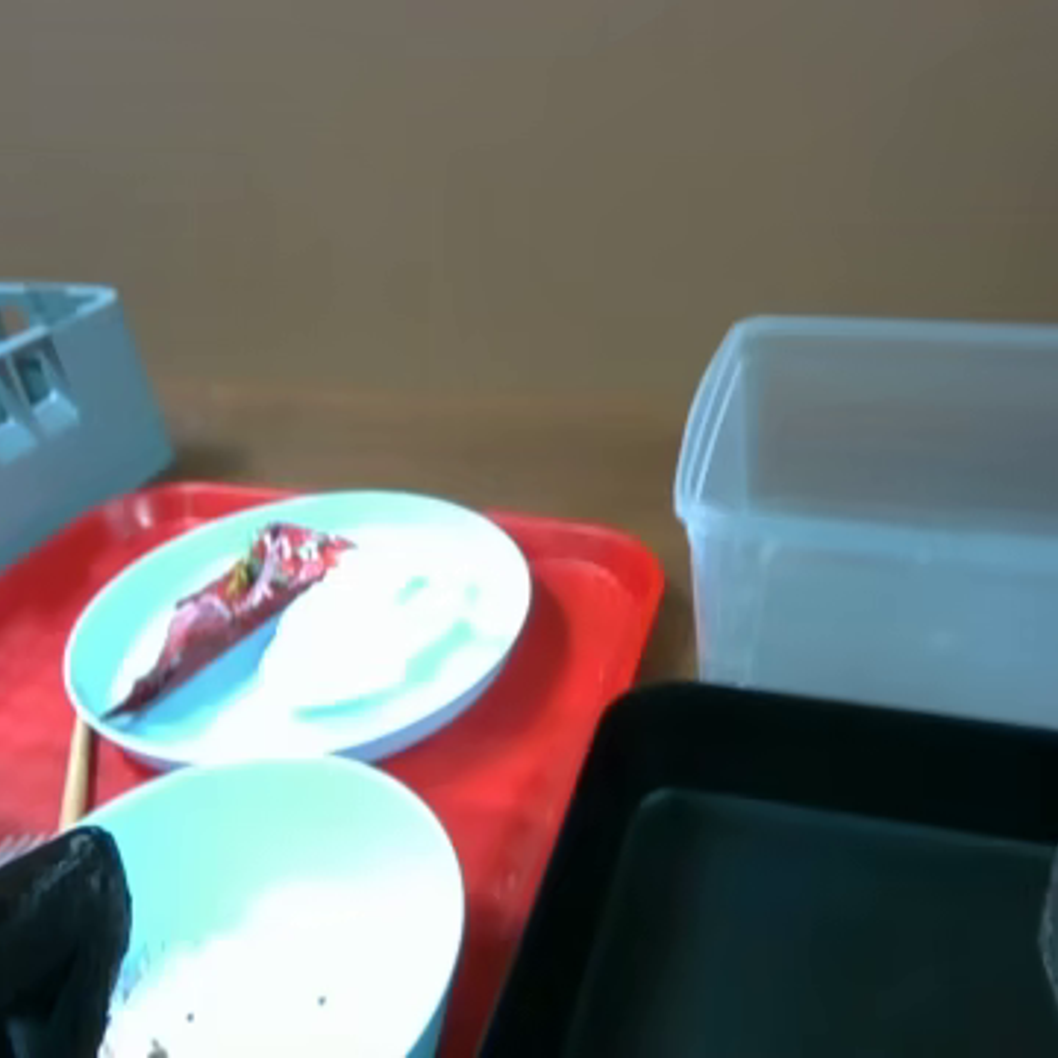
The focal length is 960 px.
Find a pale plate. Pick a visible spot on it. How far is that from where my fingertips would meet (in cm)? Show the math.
Where the fingertips would meet: at (582, 878), depth ≈ 9.5 cm
Pale plate: at (348, 680), depth ≈ 37.0 cm
Forward = object depth - fingertip depth = 37.0 - 9.5 = 27.5 cm
Right of the fingertips ≈ -9.1 cm
Down from the fingertips ≈ 2.4 cm
Straight-line distance = sqrt(forward^2 + right^2 + down^2) = sqrt(27.5^2 + (-9.1)^2 + 2.4^2) = 29.1 cm
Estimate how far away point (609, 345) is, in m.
0.608
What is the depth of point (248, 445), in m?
0.580
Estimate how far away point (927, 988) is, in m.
0.254
